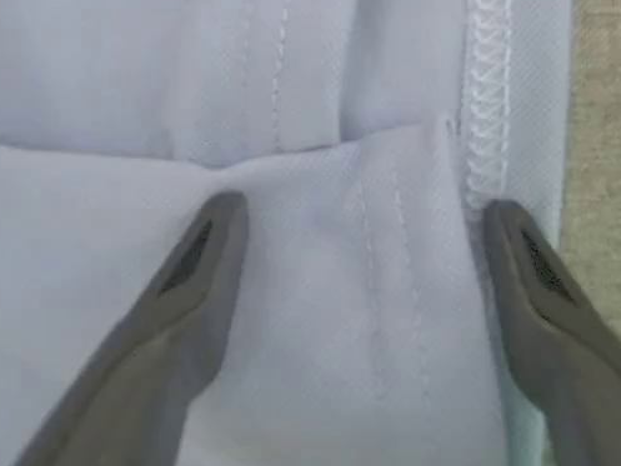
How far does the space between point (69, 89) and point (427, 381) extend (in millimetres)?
91

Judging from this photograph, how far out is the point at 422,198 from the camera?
0.099 m

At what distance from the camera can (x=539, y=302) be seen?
3.25 inches

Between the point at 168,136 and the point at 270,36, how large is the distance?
29 mm

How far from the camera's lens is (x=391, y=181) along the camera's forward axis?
101 millimetres

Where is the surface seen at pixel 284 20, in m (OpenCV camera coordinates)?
(-0.004, -0.037, 0.104)

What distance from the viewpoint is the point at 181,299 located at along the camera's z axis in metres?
0.085

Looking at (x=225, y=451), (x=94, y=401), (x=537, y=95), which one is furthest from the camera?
(x=225, y=451)

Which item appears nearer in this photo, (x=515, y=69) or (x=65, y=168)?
(x=515, y=69)

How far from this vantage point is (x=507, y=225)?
93 millimetres

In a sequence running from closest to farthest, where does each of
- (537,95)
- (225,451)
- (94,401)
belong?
(94,401) < (537,95) < (225,451)

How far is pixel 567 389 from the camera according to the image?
74mm

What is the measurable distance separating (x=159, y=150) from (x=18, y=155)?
33 mm

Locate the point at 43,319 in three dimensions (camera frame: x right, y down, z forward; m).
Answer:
(-0.053, 0.017, 0.129)

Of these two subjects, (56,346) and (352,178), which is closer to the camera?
(352,178)

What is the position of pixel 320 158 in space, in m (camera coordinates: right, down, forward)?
(0.002, -0.013, 0.105)

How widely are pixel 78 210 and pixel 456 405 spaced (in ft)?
0.258

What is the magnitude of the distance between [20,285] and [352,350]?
71 millimetres

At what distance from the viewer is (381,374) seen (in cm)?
10.2

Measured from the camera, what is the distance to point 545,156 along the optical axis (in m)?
0.095

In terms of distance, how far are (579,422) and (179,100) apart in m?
0.084

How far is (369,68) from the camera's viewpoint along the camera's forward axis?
0.338 ft

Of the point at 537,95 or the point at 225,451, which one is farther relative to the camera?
the point at 225,451
